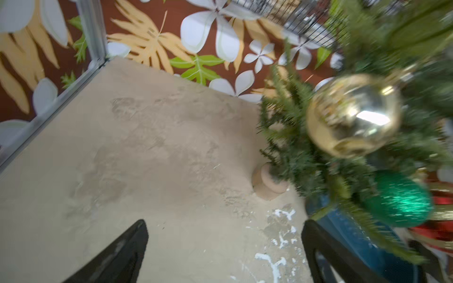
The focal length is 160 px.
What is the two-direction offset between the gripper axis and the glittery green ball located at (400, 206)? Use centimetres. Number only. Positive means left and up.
(-17.5, -4.0)
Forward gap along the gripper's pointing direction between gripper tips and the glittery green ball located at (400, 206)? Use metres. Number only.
0.050
